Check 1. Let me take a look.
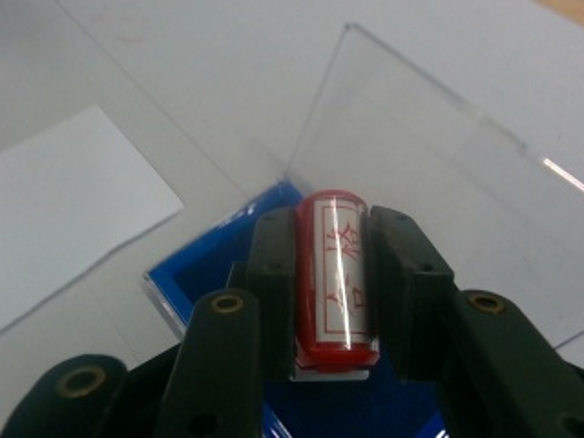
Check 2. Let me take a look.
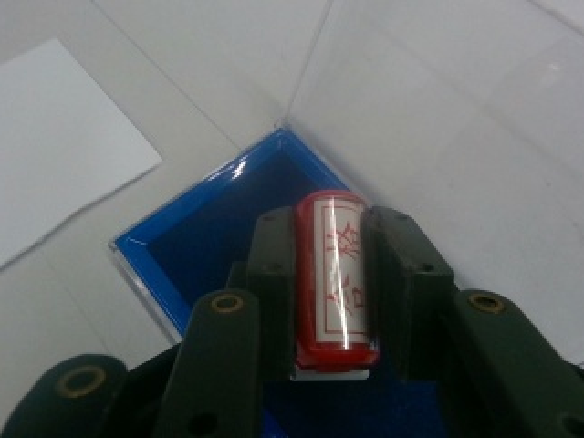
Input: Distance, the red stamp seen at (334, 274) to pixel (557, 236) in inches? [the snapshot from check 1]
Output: 7.4 inches
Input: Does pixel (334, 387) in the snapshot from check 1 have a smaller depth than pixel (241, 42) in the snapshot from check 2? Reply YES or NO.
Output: YES
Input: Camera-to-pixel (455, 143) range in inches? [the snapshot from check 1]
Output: 9.7 inches
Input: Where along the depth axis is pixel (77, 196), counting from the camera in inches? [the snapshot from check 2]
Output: 6.8 inches
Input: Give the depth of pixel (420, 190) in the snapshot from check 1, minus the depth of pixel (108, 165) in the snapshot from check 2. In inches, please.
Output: 2.0 inches
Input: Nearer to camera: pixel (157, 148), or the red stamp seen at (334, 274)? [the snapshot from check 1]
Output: The red stamp seen at (334, 274)
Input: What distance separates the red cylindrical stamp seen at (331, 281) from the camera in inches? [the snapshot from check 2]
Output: 3.4 inches
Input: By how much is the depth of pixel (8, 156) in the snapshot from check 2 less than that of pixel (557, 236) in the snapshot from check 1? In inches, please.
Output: 1.4 inches
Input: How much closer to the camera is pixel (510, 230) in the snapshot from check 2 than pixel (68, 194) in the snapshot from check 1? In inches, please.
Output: 2.0 inches
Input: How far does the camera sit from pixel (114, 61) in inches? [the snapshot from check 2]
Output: 8.1 inches
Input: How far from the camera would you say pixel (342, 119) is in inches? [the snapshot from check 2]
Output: 7.6 inches
